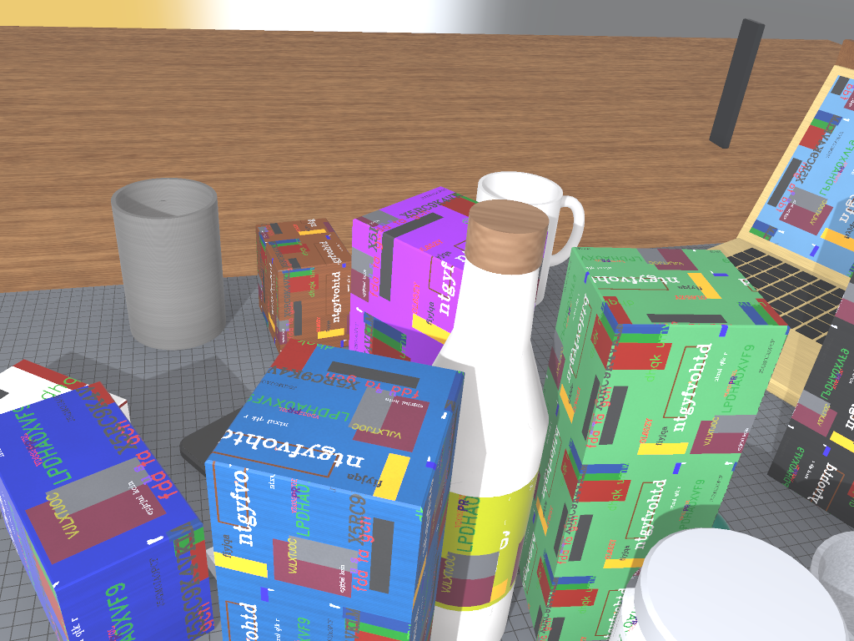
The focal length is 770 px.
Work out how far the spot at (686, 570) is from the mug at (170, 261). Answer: 40cm
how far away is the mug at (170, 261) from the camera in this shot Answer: 55cm
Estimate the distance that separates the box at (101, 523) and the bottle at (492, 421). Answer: 18cm
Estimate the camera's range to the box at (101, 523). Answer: 34cm
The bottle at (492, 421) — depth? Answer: 31cm
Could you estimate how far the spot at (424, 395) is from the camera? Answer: 28cm
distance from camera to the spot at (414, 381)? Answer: 28cm
